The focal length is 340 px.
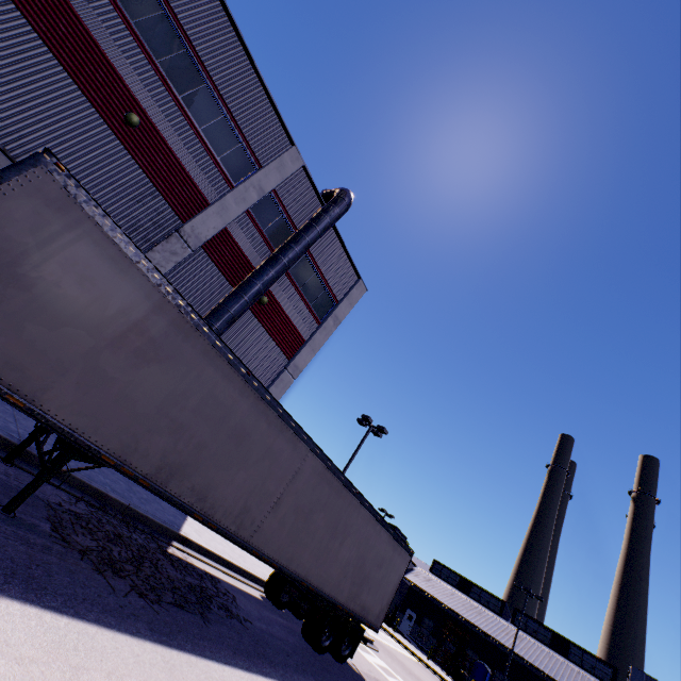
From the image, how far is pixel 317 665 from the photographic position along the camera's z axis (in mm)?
8742

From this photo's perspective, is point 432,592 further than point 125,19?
Yes

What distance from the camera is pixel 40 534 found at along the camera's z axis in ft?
16.9

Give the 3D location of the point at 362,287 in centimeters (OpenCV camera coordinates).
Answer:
(135, -327, 2114)

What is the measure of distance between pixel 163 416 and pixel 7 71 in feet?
37.1

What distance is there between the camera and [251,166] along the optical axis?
15.3 meters

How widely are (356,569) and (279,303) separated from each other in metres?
11.6

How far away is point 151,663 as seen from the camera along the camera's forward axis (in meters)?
4.23

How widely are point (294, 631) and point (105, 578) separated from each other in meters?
7.23

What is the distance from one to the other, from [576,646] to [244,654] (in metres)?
55.4

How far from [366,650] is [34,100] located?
24.4 metres

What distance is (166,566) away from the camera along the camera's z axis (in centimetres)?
759

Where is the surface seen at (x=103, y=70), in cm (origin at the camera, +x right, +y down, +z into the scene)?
(-771, -879, 1109)

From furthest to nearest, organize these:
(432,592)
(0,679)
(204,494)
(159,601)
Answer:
(432,592), (204,494), (159,601), (0,679)

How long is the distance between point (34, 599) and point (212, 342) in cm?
423

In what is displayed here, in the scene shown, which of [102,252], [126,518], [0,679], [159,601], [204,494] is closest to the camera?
[0,679]

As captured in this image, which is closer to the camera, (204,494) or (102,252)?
(102,252)

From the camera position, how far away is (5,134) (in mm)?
9672

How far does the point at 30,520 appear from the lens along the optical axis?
5.29 metres

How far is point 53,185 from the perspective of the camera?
4.95 meters

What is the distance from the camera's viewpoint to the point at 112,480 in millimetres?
9836

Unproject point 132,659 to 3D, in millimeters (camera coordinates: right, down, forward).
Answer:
(-2480, 3799, 4059)

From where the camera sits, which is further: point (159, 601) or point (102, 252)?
point (159, 601)
